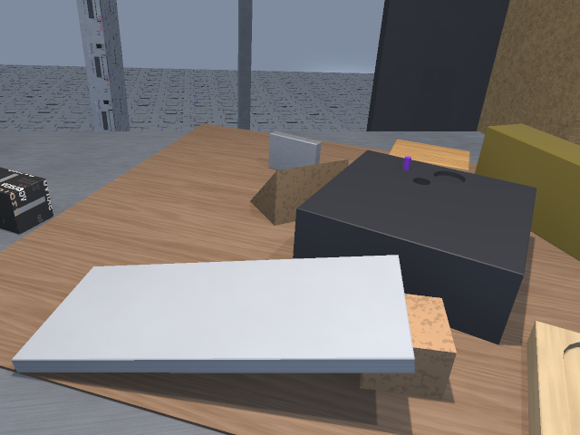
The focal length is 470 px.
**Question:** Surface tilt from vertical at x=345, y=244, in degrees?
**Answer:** 0

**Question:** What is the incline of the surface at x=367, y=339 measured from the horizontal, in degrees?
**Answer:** 10

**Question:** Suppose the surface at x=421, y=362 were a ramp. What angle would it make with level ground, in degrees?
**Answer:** 90

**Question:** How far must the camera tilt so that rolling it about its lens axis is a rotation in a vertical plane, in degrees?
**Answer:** 28

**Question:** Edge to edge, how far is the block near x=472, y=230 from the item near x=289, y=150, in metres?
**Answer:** 0.06

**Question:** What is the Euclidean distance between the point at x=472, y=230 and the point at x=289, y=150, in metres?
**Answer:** 0.23

